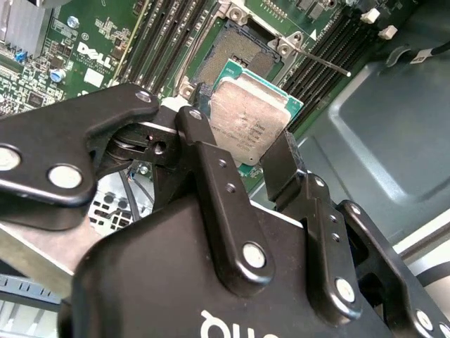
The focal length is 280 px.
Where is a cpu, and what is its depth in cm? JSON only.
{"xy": [248, 120], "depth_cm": 15.0}
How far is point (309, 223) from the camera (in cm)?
9.8
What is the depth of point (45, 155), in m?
0.063
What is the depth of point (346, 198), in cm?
19.6
